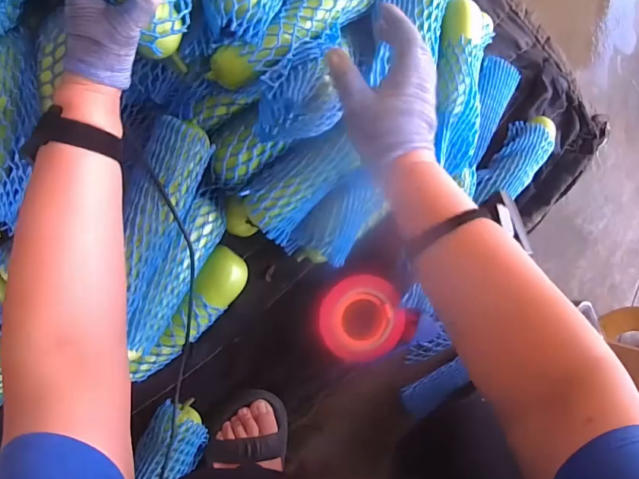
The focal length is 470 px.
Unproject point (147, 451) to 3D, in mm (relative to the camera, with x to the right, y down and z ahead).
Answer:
(-228, 291, 552)

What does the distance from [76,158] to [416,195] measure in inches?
10.96

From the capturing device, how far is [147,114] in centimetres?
50.7

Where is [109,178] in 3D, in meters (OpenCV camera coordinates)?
(-0.175, -0.046, 0.359)

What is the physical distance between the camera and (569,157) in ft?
2.518

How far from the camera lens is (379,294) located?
2.041ft

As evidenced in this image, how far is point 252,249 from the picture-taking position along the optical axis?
619 millimetres

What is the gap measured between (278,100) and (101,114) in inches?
6.57

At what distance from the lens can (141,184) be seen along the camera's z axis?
1.480 ft

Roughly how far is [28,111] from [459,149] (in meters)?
0.523

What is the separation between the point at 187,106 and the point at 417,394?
508 millimetres

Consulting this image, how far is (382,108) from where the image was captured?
370 mm

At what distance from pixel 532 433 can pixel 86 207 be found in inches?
14.36

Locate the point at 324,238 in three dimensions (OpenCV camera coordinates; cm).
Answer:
(0.6, -0.1, 56.8)

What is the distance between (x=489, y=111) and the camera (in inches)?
27.63

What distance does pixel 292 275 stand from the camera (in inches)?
25.50

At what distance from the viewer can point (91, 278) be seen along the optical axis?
0.328m
